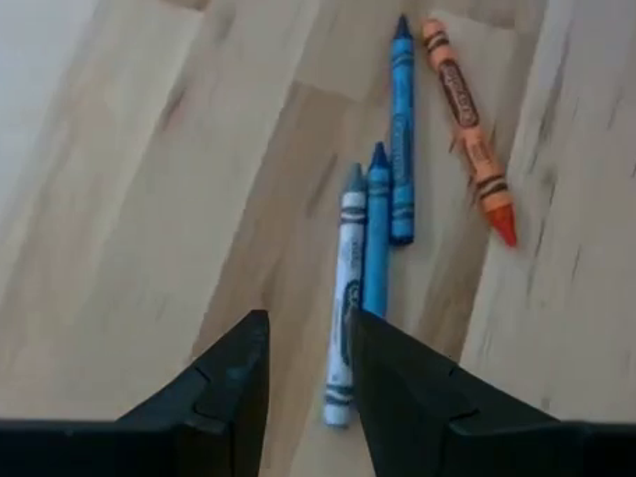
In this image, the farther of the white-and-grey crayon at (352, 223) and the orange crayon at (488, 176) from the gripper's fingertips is the orange crayon.
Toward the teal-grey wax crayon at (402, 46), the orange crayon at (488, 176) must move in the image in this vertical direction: up.
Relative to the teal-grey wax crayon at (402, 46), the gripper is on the left.
